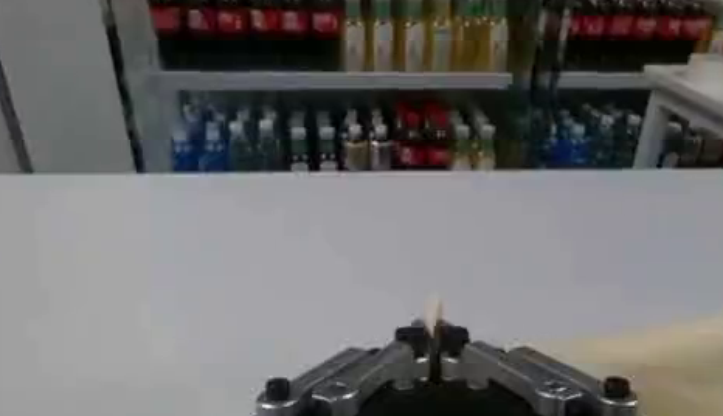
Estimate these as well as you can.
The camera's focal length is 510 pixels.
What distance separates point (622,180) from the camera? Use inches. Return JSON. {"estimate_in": 22.4}
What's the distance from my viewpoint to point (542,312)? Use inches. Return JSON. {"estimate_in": 14.4}
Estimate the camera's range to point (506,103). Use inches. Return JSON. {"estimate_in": 53.3}
